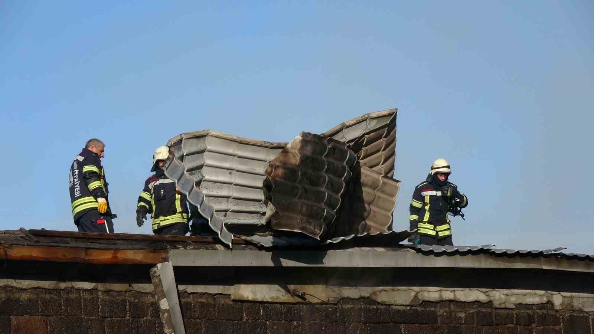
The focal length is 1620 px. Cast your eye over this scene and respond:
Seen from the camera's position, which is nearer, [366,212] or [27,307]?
[27,307]

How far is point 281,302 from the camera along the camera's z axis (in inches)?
606

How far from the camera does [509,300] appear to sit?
56.5 ft

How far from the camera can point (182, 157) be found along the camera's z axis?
17.9 m

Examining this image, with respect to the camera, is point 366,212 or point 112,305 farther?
point 366,212

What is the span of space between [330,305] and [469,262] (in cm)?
154

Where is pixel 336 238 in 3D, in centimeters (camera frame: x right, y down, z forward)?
(40, 71, 1633)

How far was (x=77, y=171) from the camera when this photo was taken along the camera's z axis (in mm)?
20594

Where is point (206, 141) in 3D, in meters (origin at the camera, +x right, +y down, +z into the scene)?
(-0.99, -0.28, 17.91)

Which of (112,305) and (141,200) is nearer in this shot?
(112,305)

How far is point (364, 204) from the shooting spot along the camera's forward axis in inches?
715

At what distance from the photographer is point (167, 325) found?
1420 centimetres

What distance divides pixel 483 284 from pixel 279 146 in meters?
2.81

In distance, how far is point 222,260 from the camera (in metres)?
14.7

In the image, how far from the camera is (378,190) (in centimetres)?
1845

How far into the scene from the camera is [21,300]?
13.7m

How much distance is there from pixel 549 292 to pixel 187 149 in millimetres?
4232

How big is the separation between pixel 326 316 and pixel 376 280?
0.79 m

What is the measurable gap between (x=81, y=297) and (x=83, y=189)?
6514mm

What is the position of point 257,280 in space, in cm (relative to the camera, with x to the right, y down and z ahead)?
(-38, 106, 1528)

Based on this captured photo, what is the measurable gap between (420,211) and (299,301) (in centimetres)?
813

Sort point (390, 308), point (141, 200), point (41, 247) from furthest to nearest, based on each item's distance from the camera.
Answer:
point (141, 200)
point (390, 308)
point (41, 247)

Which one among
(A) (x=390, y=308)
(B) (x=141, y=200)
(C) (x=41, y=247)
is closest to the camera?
(C) (x=41, y=247)
